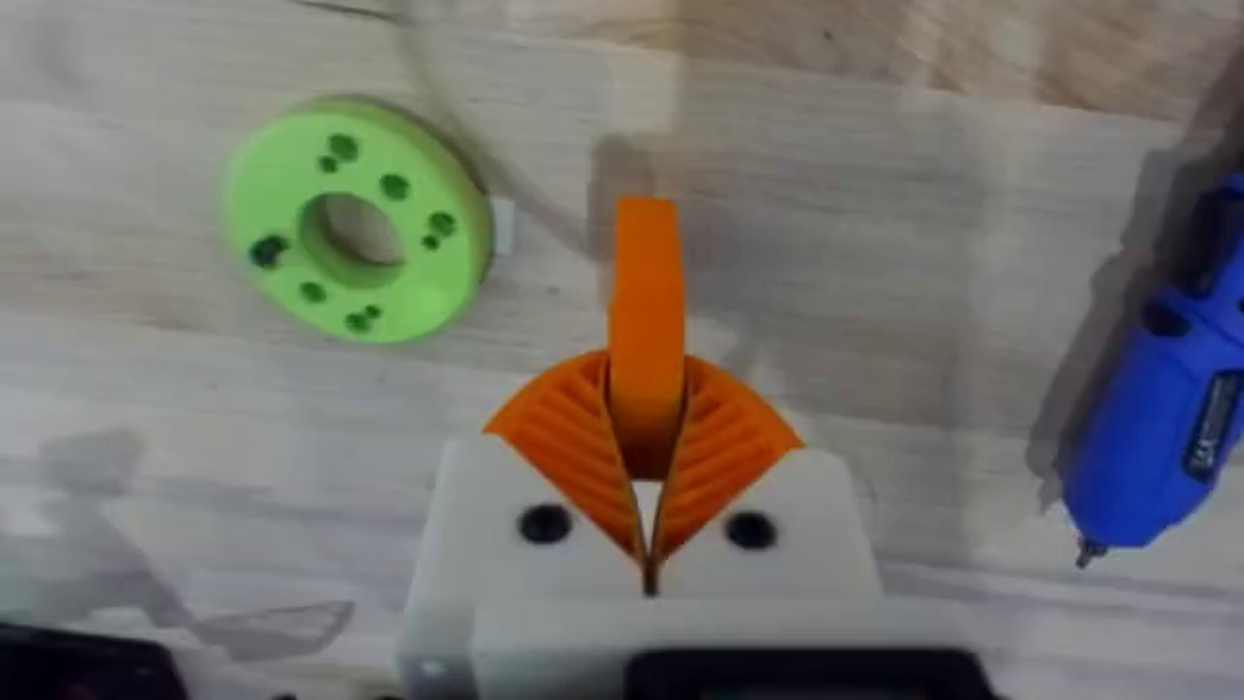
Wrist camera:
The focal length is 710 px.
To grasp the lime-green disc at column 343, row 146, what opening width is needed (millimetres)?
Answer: I'd put it at 86 mm.
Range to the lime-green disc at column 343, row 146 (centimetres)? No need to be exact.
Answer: Its depth is about 23 cm.
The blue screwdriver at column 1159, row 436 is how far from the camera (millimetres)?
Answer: It's about 255 mm away.
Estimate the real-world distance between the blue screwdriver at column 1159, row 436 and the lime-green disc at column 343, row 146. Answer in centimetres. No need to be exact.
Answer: They're about 30 cm apart.
